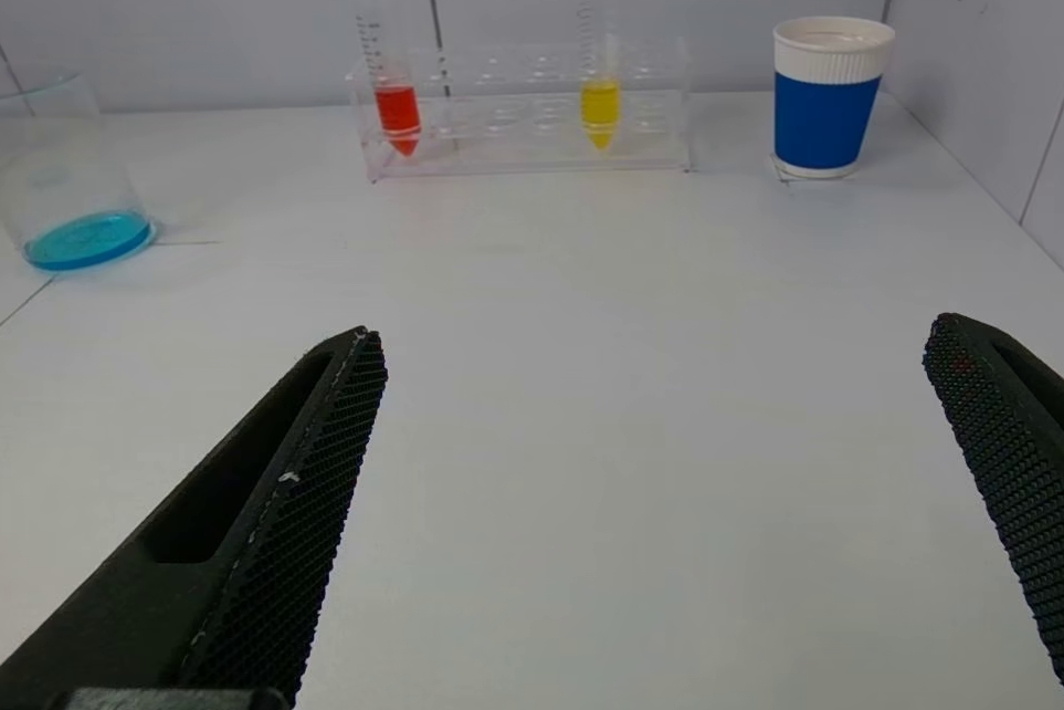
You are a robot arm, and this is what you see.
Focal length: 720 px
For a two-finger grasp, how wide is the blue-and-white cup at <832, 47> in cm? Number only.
6.4
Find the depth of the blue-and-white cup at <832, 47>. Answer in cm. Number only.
48.7
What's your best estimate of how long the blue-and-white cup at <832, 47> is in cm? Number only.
10.8
